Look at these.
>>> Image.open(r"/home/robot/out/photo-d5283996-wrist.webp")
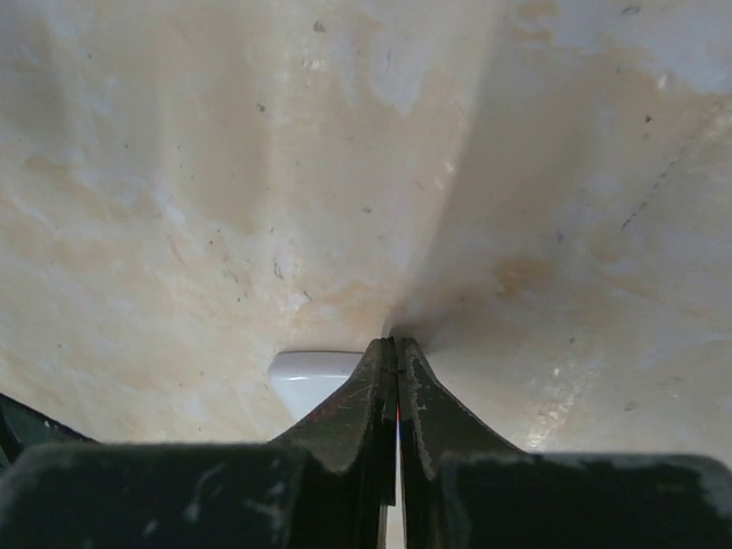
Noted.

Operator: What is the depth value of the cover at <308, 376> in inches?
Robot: The camera is 6.5in from the cover at <308, 376>.
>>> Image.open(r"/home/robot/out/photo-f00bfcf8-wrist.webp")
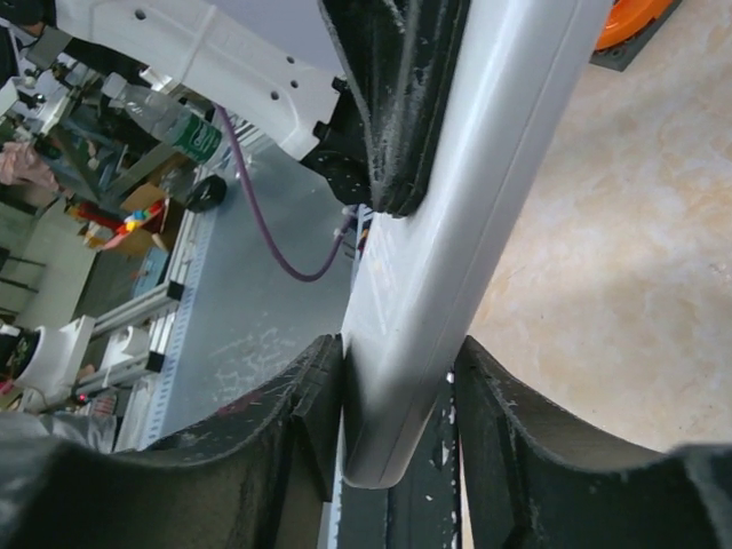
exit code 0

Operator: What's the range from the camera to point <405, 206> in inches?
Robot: Approximately 3.9in.
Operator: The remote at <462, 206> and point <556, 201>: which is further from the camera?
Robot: It's point <556, 201>.
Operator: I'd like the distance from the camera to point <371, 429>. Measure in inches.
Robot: 4.6in, roughly.
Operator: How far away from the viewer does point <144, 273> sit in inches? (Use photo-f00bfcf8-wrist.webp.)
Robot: That's 107.0in.
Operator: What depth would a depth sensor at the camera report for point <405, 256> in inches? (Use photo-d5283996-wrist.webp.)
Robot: Around 5.2in.
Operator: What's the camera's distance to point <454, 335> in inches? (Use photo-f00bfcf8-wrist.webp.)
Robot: Point <454, 335> sits about 4.0in away.
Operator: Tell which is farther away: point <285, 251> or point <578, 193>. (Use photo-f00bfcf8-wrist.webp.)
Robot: Point <285, 251> sits farther back.
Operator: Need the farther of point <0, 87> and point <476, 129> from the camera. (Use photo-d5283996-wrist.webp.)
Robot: My answer is point <0, 87>.
